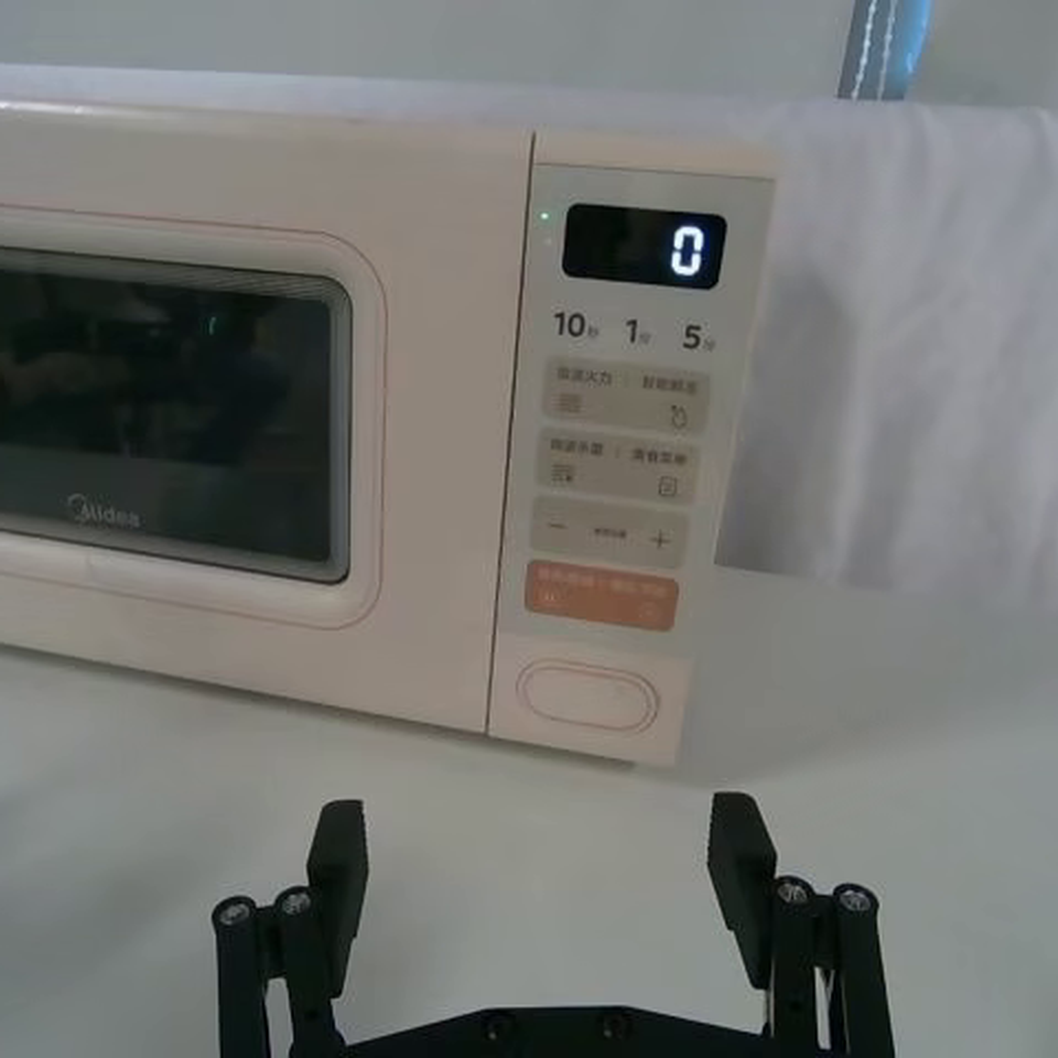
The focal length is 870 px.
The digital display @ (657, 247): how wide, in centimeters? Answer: approximately 2.3cm
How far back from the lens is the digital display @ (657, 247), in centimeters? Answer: approximately 28.8cm
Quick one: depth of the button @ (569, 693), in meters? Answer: approximately 0.358m
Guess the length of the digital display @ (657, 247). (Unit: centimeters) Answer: approximately 5.2cm
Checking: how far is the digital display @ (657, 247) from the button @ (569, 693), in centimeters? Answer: approximately 17.7cm
